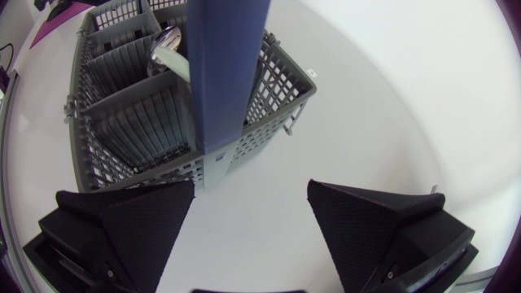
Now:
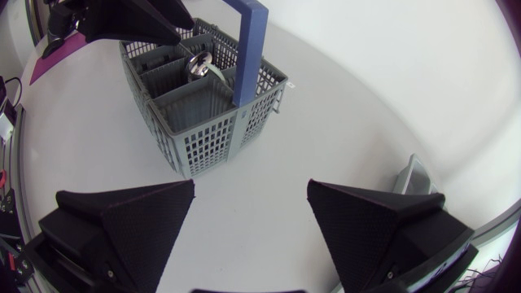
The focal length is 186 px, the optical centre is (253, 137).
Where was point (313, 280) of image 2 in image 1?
out of view
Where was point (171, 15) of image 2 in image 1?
out of view
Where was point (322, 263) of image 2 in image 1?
out of view
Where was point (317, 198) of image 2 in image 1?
on the gripper
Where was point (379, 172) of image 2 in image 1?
hidden
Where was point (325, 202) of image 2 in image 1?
on the gripper
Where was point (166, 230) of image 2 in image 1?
on the gripper
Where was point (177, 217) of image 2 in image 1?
on the gripper
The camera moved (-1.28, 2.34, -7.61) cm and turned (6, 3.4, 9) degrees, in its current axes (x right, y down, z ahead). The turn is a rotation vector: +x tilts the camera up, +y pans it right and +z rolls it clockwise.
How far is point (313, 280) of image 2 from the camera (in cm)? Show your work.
In image 1: out of view, so can't triangulate
Depth by eye ~ 18.6 cm
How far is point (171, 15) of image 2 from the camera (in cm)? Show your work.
In image 1: out of view, so can't triangulate
Depth by eye ~ 15.0 cm
